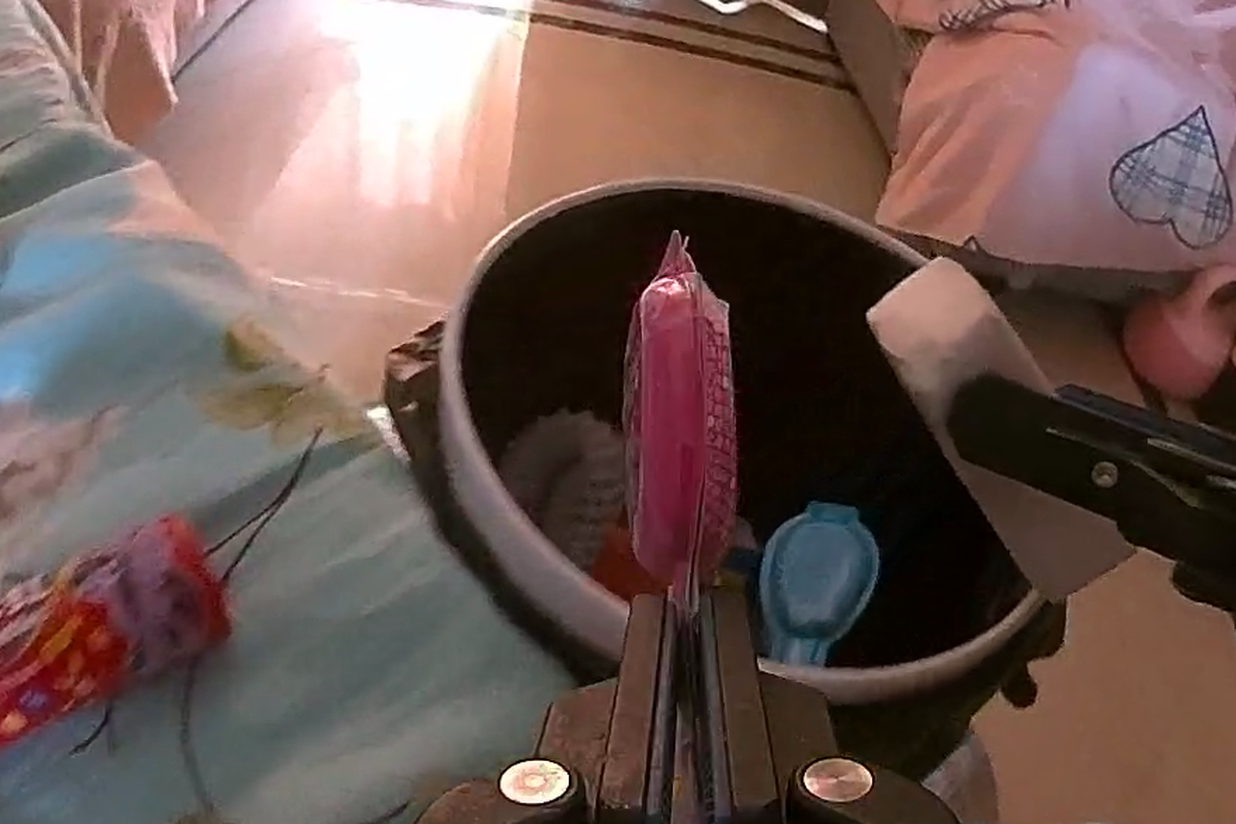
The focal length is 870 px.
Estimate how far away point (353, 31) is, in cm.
135.8
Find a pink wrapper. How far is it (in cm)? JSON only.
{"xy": [683, 482], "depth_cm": 12.2}
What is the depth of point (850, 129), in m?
1.522
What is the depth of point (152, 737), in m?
0.161
